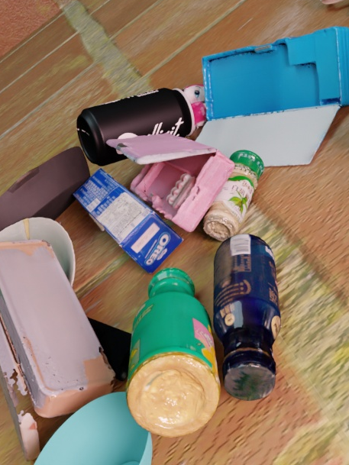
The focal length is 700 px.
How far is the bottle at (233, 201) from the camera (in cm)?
75.8
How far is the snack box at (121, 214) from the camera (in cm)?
85.9
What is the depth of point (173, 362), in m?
0.56
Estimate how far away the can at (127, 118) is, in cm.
96.1
